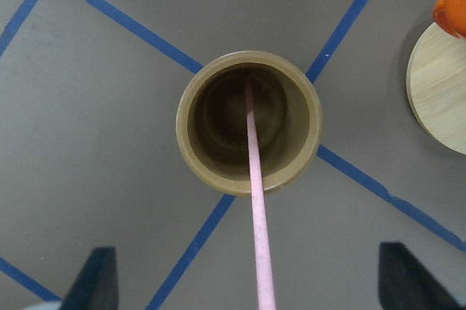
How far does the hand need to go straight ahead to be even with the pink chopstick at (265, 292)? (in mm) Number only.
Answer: 9
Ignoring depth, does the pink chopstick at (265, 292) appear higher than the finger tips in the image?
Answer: no
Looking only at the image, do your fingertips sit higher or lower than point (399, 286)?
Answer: higher
